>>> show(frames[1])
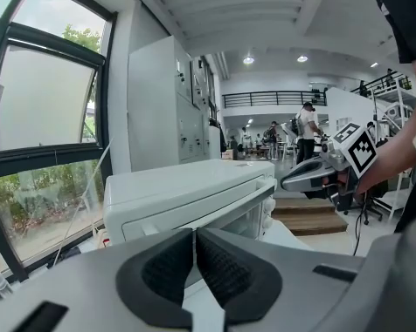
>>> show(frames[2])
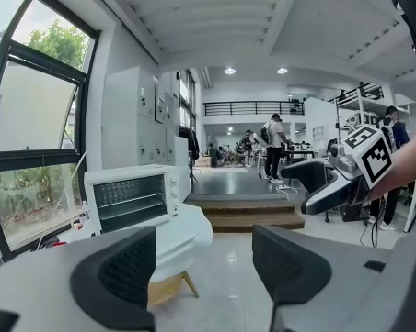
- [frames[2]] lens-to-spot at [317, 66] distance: 1836mm
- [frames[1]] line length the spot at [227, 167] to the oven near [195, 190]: 167mm
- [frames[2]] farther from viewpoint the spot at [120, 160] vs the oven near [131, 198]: The spot at [120, 160]
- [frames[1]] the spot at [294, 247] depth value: 380mm
